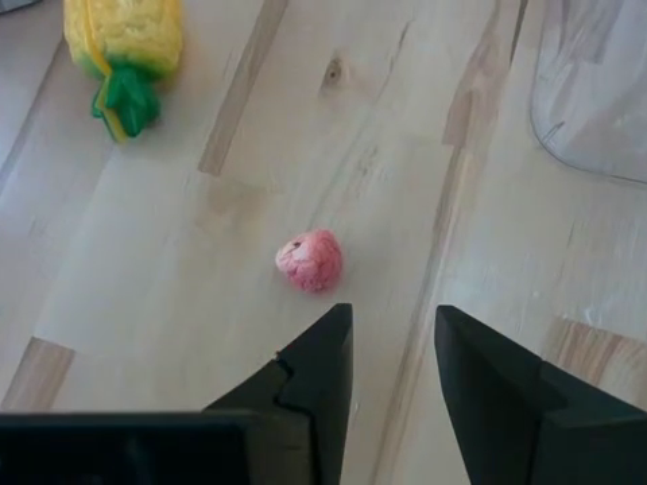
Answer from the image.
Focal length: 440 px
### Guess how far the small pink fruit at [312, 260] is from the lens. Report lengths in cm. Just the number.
18.2

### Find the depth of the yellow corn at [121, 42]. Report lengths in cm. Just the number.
19.2

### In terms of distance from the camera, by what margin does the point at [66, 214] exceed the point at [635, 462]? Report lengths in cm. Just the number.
17.8

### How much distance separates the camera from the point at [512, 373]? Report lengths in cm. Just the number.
6.7

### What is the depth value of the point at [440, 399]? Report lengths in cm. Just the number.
18.4

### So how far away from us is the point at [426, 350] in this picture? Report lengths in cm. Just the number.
18.9

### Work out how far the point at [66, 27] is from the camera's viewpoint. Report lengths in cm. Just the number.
19.9

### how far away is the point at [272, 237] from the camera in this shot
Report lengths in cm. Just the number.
20.6

